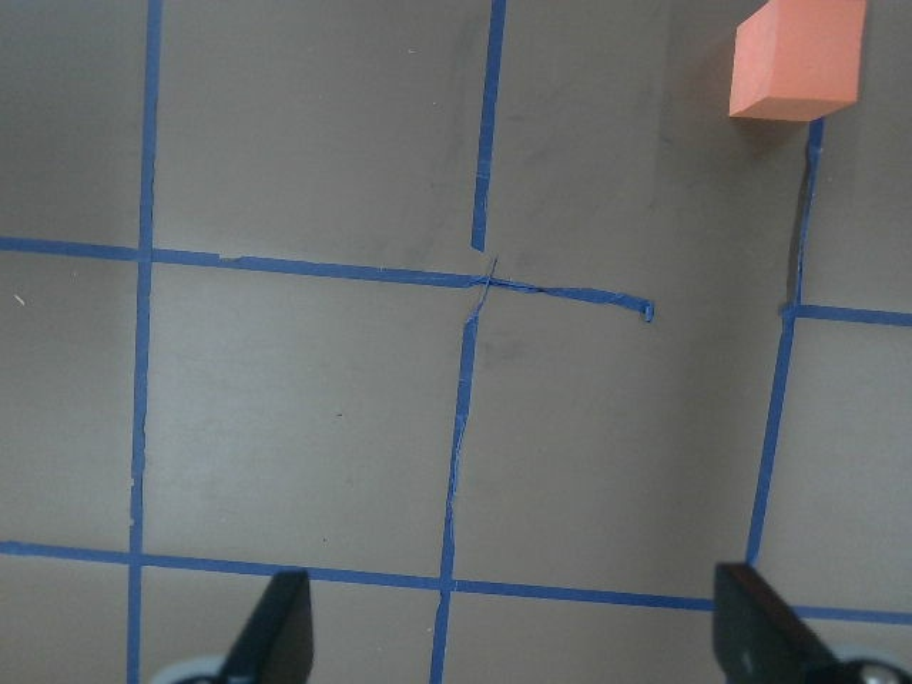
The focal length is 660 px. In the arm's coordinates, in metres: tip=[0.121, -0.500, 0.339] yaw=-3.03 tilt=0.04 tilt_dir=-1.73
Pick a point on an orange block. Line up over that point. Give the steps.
Orange block: pixel (800, 46)
Where the gripper would land: (474, 391)
Error right in the image ≈ 0.208 m
Error up in the image ≈ 0.224 m
Image right, in the arm's axes = (cos(yaw), sin(yaw)) = (cos(-3.03), sin(-3.03)) = (-0.994, -0.111)
Image up, in the arm's axes = (-sin(yaw), cos(yaw)) = (0.111, -0.994)
Move = error right × image right + error up × image up = 0.208 × (-0.994, -0.111) + 0.224 × (0.111, -0.994) = (-0.182, -0.246) m
Goal = tip + move = (0.121, -0.500) + (-0.182, -0.246) = (-0.061, -0.746) m
Length of the move = √((-0.182)² + (-0.246)²) = 0.306 m
Lined up already (within 0.02 m)? 0.306 ≥ 0.02, so no
